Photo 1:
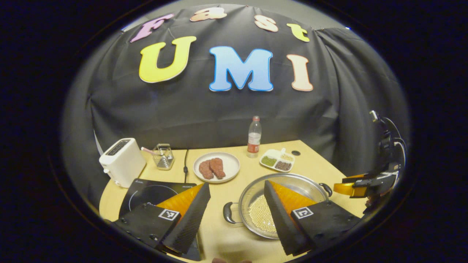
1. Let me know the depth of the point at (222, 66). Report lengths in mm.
507 mm
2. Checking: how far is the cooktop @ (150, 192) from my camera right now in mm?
277 mm
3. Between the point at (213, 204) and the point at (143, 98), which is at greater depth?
The point at (143, 98)
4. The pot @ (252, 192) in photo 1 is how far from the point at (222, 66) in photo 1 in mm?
643 mm
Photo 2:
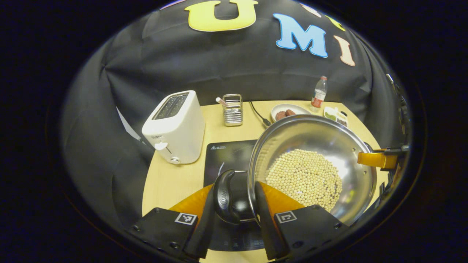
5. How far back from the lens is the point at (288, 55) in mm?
411 mm
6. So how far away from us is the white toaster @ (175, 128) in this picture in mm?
244 mm
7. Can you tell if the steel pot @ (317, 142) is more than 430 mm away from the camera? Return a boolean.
False
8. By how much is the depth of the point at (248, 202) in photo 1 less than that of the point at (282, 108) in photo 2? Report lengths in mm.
227 mm
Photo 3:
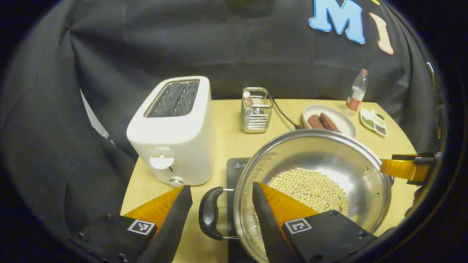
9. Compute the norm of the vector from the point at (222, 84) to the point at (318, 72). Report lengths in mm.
407 mm
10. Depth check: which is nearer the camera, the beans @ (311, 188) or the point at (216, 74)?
The beans @ (311, 188)
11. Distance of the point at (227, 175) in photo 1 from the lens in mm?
463 mm
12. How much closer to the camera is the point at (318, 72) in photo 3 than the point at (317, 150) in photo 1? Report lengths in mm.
331 mm
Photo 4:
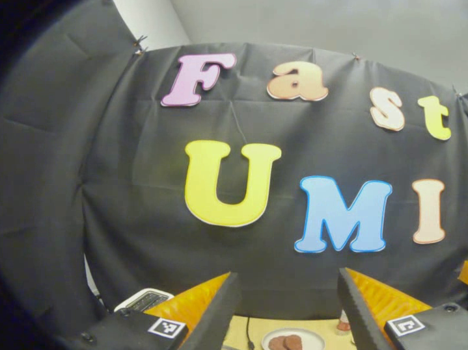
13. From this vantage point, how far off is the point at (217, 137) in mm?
793 mm
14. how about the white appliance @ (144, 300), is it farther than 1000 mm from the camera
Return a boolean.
False
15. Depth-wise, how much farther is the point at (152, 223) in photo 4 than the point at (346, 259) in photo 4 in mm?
138 mm
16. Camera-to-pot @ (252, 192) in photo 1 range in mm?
321 mm
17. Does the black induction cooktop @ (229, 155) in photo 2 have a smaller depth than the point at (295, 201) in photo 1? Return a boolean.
False
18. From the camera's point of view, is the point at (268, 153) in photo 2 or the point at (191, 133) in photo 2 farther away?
The point at (191, 133) in photo 2
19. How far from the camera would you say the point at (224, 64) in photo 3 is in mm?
452 mm
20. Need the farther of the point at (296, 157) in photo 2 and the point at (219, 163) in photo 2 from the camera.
The point at (219, 163) in photo 2
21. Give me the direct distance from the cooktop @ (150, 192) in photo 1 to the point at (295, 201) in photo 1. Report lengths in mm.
429 mm
